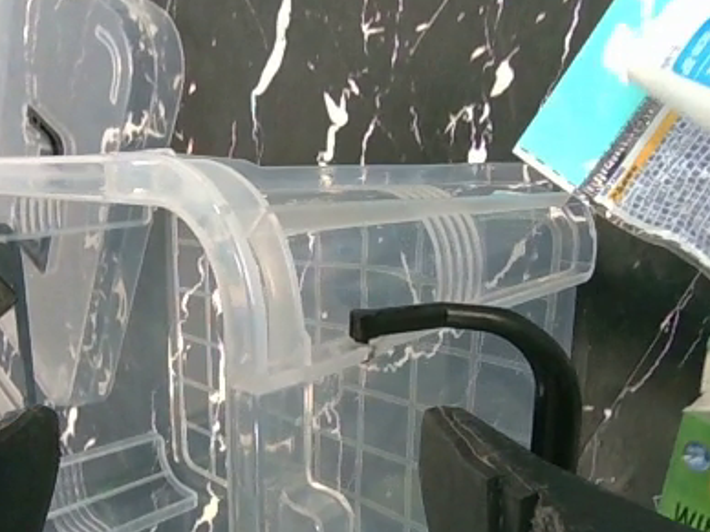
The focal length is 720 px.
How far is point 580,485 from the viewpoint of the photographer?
9.8 cm

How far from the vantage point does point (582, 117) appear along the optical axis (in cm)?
18.9

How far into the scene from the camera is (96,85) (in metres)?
0.350

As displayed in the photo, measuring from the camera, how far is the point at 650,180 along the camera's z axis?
0.587ft

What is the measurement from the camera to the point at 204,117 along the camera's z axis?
0.296 meters

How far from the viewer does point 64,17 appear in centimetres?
36.1

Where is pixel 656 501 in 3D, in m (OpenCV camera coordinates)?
(0.078, 0.061, 0.190)

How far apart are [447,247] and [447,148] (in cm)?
7.9

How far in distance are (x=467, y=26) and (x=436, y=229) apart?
9.1 cm

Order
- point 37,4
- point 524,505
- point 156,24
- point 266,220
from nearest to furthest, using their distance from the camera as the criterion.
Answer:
point 524,505, point 266,220, point 156,24, point 37,4

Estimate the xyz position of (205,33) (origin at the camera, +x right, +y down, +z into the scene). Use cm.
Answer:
(-6.0, -9.2, 29.0)

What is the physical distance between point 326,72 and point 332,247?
135mm

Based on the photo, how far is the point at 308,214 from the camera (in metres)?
0.126

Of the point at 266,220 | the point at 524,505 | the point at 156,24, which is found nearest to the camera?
the point at 524,505

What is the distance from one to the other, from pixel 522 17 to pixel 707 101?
0.233 feet

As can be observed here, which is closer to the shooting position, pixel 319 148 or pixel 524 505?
pixel 524 505

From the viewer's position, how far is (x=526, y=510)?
0.091m

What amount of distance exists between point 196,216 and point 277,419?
3.4 centimetres

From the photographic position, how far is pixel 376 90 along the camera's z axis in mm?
237

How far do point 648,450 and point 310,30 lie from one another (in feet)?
0.554

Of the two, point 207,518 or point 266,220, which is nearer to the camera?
point 266,220

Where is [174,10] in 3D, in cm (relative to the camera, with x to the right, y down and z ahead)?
(-7.5, -10.6, 30.2)

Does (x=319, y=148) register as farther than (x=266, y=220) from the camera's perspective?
Yes
